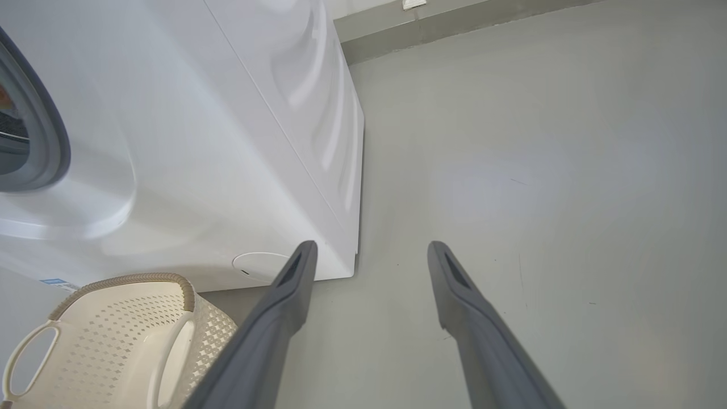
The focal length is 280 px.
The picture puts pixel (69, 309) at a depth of 40 cm.
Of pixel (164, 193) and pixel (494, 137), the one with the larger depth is pixel (494, 137).
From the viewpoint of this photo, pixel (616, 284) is 32 cm away.
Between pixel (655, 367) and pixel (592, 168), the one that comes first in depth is pixel (655, 367).
